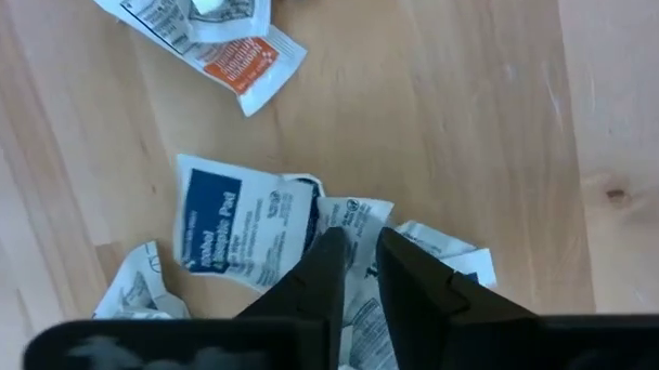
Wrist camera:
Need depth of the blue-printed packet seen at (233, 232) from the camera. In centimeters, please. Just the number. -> 12
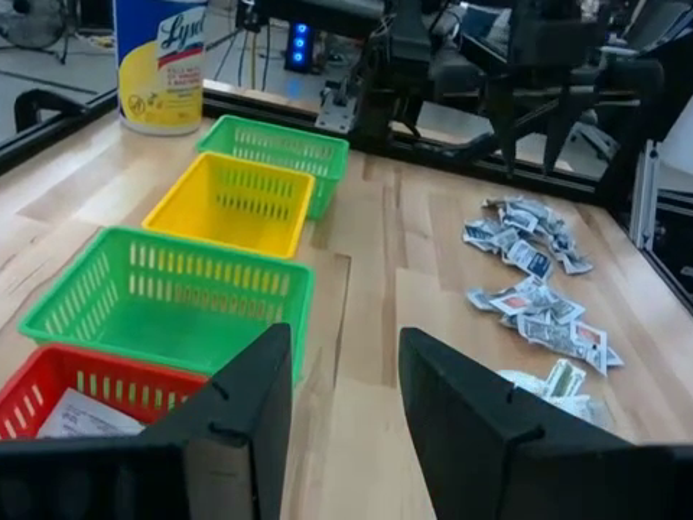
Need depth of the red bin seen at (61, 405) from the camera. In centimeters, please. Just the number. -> 23
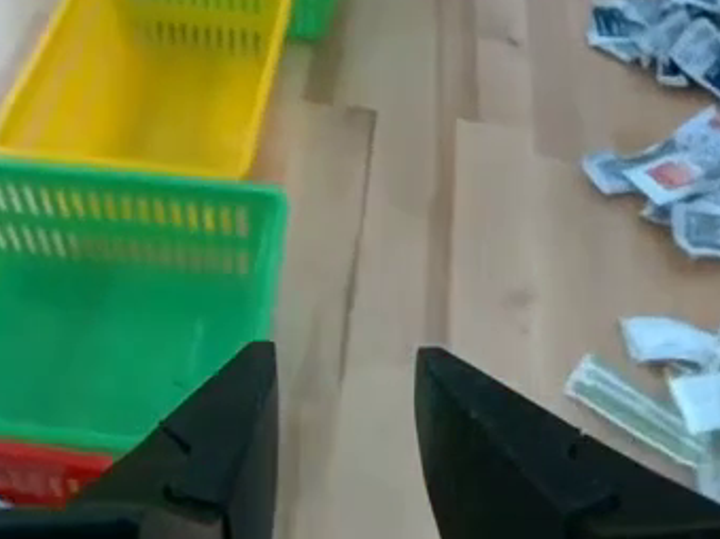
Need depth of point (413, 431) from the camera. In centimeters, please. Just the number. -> 28
